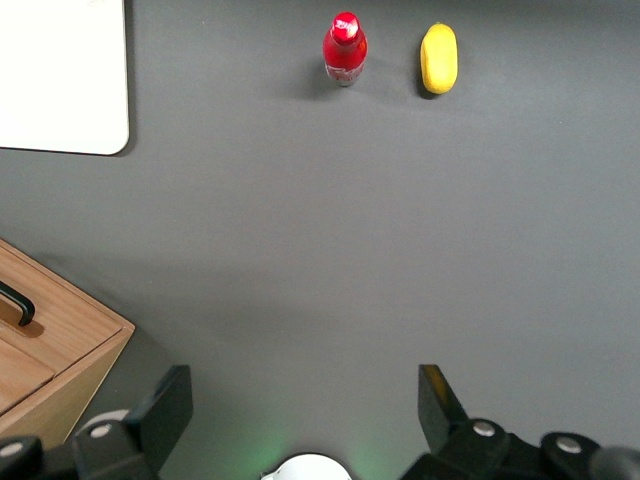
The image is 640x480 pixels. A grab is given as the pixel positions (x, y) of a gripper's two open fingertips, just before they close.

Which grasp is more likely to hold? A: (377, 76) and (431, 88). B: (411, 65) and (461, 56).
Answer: B

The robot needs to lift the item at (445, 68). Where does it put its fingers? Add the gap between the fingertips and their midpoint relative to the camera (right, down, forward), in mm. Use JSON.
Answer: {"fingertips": [[412, 63], [459, 60]], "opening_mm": 64, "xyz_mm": [153, -246, 528]}

